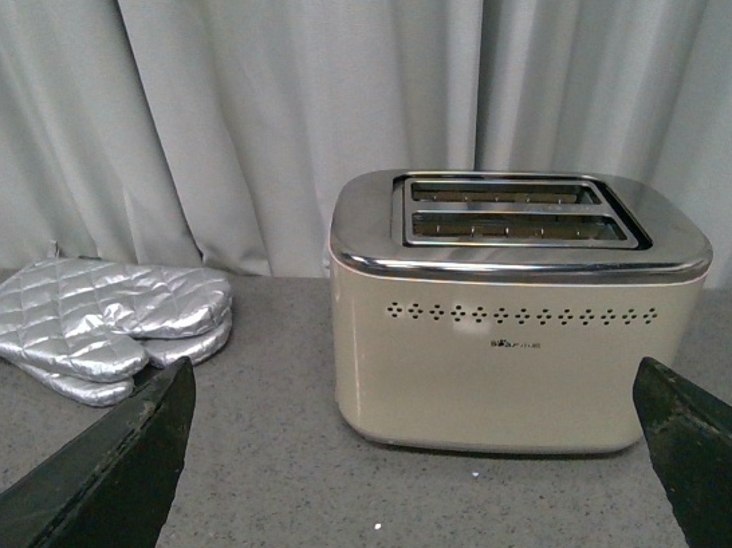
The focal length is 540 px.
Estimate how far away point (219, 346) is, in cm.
51.2
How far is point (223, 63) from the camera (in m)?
0.525
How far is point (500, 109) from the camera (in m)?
0.534
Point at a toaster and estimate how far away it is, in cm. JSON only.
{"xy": [503, 302], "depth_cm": 32.5}
